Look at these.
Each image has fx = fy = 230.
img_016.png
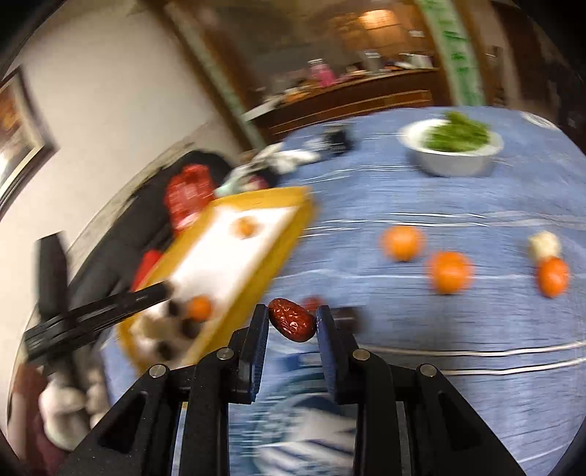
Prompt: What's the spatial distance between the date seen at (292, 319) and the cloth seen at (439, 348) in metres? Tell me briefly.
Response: Around 0.12 meters.

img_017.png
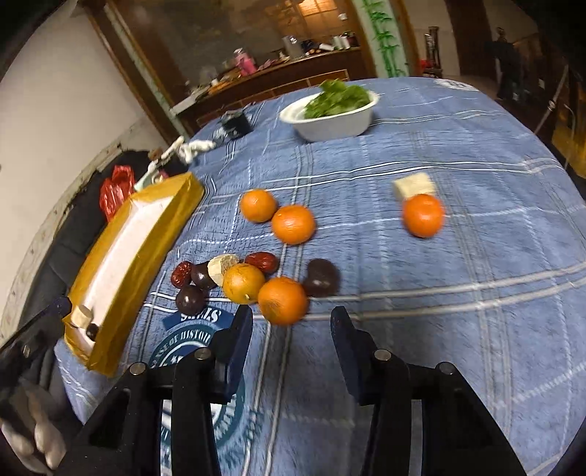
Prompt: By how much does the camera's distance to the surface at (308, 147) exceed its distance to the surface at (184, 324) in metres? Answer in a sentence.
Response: That's about 0.09 meters.

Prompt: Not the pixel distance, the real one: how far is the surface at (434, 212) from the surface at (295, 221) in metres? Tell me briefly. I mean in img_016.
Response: Somewhere around 0.17 meters.

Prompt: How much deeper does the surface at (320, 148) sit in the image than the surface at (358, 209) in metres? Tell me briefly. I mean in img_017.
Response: Around 0.07 meters deeper.

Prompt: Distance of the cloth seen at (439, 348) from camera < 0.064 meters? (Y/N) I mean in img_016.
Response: N.

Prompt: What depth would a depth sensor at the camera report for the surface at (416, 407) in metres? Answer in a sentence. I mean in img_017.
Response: The surface at (416, 407) sits about 0.09 meters away.

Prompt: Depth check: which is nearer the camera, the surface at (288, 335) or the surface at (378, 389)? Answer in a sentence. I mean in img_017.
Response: It looks like the surface at (378, 389) is nearer.

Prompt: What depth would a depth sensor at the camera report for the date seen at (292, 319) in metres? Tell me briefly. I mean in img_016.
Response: 0.11 meters.

